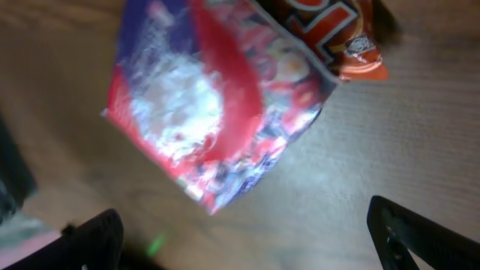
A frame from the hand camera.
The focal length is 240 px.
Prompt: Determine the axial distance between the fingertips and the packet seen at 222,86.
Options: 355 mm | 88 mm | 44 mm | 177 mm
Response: 44 mm

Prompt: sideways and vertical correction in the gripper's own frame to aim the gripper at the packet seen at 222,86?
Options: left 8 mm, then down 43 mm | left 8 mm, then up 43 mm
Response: left 8 mm, then up 43 mm

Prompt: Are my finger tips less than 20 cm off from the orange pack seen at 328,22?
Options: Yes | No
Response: Yes

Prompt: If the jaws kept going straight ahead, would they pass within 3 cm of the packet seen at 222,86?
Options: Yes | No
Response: No

